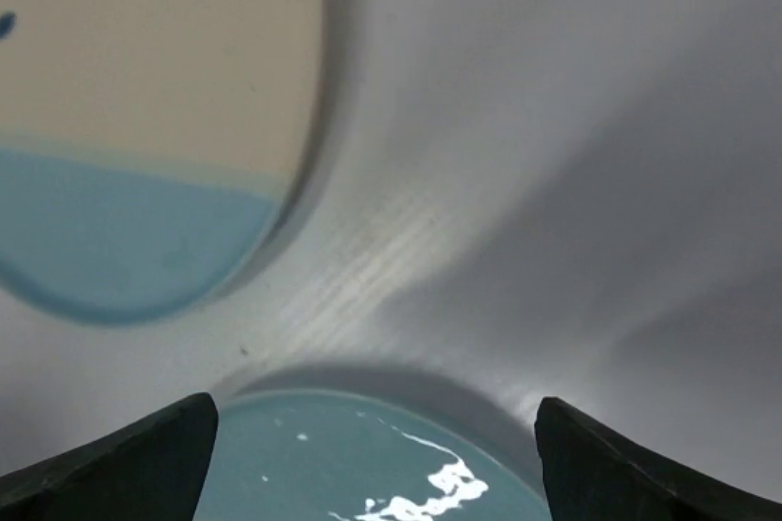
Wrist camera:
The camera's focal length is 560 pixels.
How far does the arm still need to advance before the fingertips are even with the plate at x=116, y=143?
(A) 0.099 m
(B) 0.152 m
A
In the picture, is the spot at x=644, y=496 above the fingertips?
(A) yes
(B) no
B
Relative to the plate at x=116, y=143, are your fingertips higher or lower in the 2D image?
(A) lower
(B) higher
A
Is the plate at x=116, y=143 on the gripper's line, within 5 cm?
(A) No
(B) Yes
A
